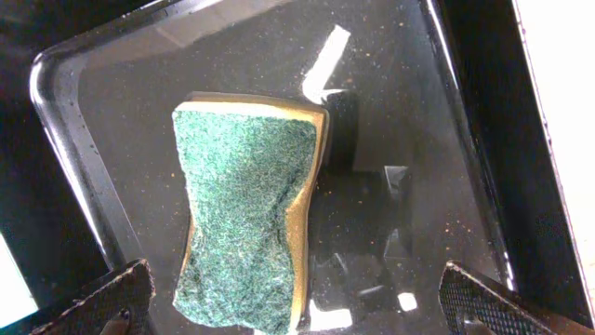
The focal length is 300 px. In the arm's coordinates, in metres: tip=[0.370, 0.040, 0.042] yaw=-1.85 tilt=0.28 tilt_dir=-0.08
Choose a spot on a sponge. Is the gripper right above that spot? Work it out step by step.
Sponge: at (247, 214)
Where the gripper would land: (298, 242)
Gap right in the image ≈ -0.020 m
Gap up in the image ≈ 0.013 m
Image right, in the arm's axes = (cos(yaw), sin(yaw)) = (cos(-1.85), sin(-1.85)) = (-0.276, -0.961)
Image up, in the arm's axes = (-sin(yaw), cos(yaw)) = (0.961, -0.276)
Move = gap right × image right + gap up × image up = -0.020 × (-0.276, -0.961) + 0.013 × (0.961, -0.276) = (0.018, 0.016) m
Target = tip + move = (0.370, 0.040) + (0.018, 0.016) = (0.388, 0.056) m
Distance to move = √(0.018² + 0.016²) = 0.024 m
Lined up (within 0.02 m)? 0.024 ≥ 0.02, so no
